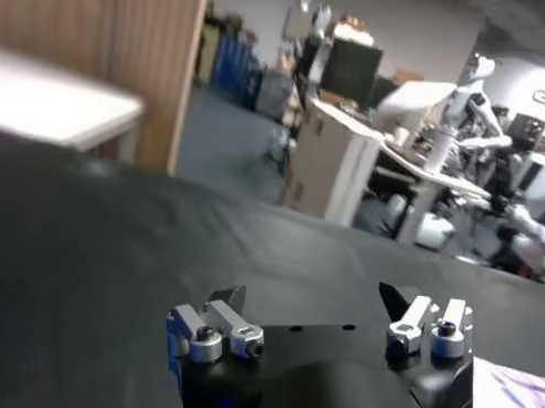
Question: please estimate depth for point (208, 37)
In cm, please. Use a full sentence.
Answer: The distance between the lens and point (208, 37) is 627.7 centimeters.

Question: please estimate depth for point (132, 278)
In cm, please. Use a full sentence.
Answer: The distance between the lens and point (132, 278) is 36.0 centimeters.

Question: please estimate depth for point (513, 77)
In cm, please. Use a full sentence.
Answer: The distance between the lens and point (513, 77) is 547.9 centimeters.

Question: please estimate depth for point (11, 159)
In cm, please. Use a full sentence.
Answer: The distance between the lens and point (11, 159) is 50.0 centimeters.

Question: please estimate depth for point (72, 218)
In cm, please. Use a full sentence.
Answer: The distance between the lens and point (72, 218) is 41.9 centimeters.

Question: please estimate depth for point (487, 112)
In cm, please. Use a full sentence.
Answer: The distance between the lens and point (487, 112) is 259.9 centimeters.

